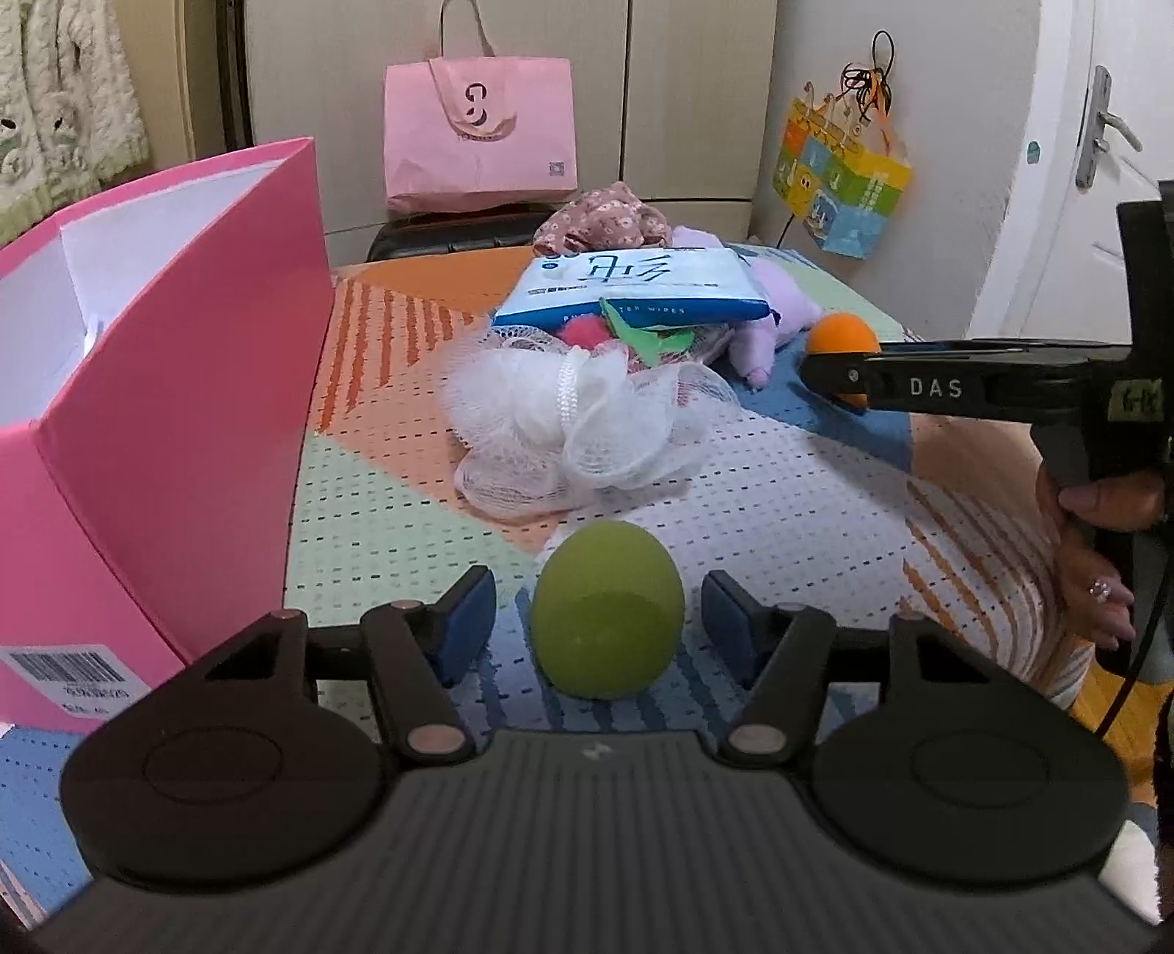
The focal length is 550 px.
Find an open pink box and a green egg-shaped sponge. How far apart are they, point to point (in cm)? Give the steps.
Open pink box: pixel (169, 412), depth ≈ 9.3 cm
Green egg-shaped sponge: pixel (607, 610), depth ≈ 12.9 cm
Offset across the image ≈ 10.7 cm
Depth offset = 12.9 - 9.3 = 3.6 cm
Straight-line distance = sqrt(offset across the image^2 + depth offset^2) = sqrt(10.7^2 + 3.6^2) = 11.3 cm
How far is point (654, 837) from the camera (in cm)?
4.3
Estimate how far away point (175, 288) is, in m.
0.096
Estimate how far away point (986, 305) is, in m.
0.646
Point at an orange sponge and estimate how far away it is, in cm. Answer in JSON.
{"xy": [844, 336], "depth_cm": 24.6}
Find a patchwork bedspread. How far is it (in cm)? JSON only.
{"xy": [771, 500], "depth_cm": 20.5}
